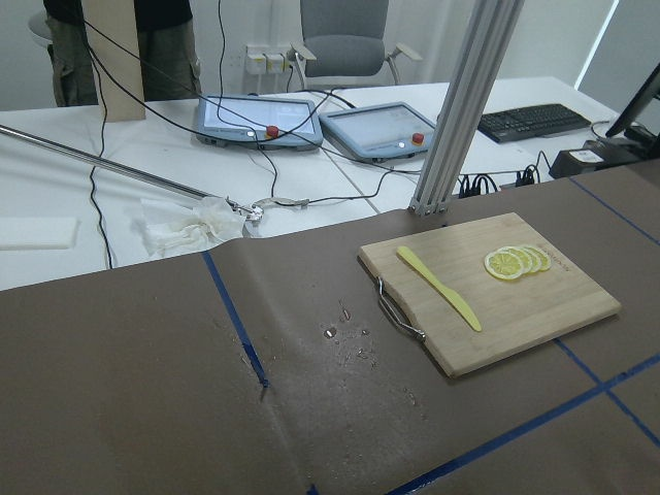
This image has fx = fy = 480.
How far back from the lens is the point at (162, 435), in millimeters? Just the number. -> 478
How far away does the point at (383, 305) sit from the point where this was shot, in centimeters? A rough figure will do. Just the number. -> 66
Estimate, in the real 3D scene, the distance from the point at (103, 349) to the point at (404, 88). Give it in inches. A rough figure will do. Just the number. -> 51
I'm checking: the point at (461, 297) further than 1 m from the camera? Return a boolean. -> False
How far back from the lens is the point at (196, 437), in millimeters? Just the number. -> 481
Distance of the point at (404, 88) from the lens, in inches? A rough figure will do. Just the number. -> 61
